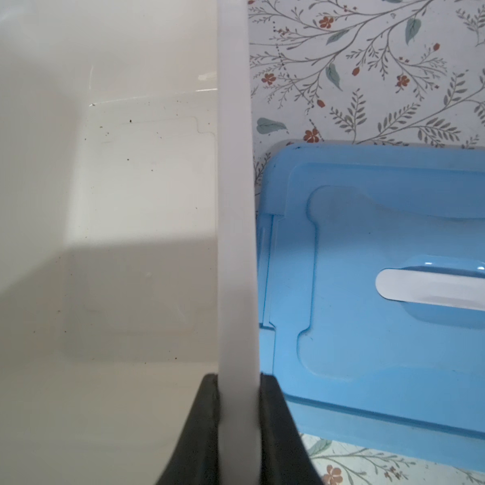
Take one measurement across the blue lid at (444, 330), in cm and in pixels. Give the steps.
Actual size ≈ 22.9 cm
Opposite edges: (440, 429), (453, 150)
Apparent size = √((453 - 440)² + (429 - 150)²) = 279 px
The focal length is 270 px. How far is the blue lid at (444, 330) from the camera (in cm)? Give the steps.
Distance = focal length · actual size / apparent size = 270 · 22.9 / 279 = 22.2 cm
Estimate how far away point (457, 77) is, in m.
0.275
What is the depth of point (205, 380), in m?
0.085
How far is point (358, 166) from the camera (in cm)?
26.2
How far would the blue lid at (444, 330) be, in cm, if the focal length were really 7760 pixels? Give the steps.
Distance = focal length · actual size / apparent size = 7760 · 22.9 / 279 = 636.9 cm
